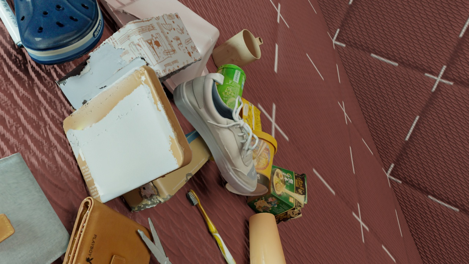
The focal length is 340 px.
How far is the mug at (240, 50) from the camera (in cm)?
90.9
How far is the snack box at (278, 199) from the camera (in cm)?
80.4
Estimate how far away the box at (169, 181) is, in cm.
55.8
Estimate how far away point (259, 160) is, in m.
0.687
